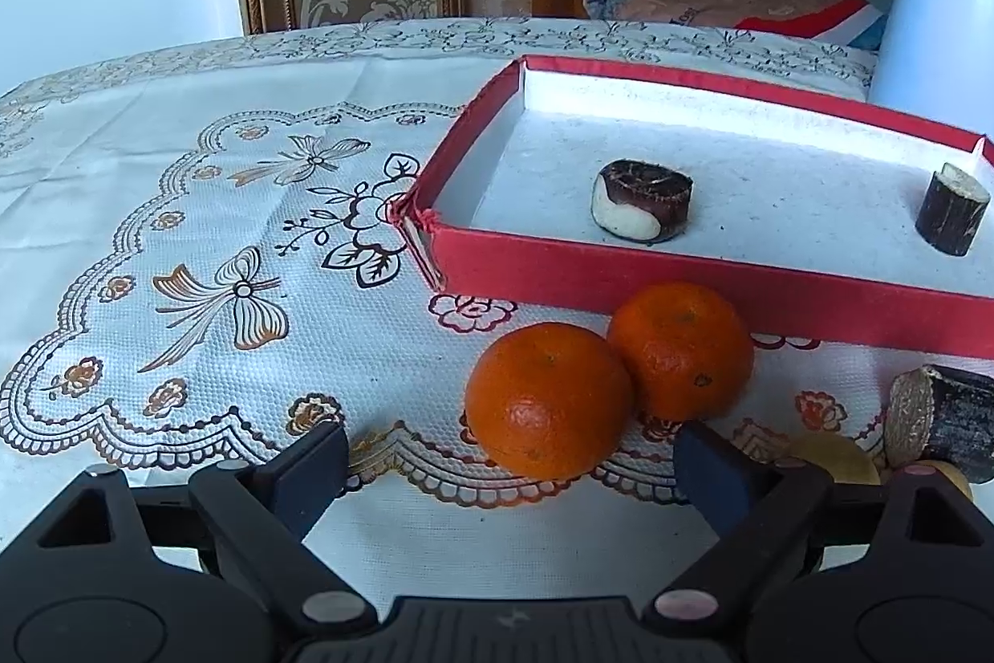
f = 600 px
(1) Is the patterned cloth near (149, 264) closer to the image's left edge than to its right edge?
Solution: yes
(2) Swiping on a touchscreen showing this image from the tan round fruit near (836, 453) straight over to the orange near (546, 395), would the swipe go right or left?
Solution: left
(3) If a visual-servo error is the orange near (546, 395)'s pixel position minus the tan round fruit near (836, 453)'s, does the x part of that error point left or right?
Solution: left
